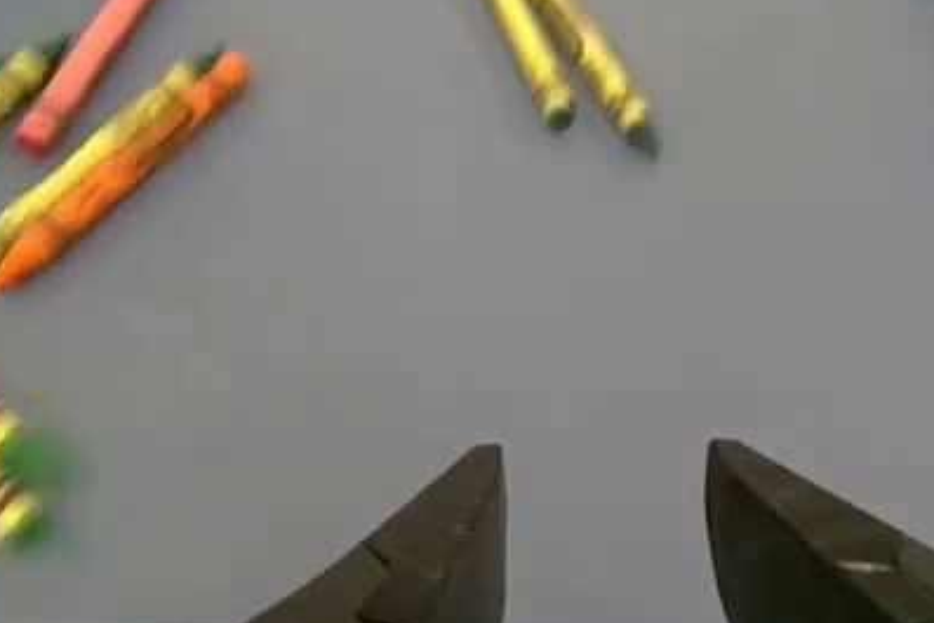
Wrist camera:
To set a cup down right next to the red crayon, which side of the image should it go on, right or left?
Left

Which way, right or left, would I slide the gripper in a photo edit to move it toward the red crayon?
Left

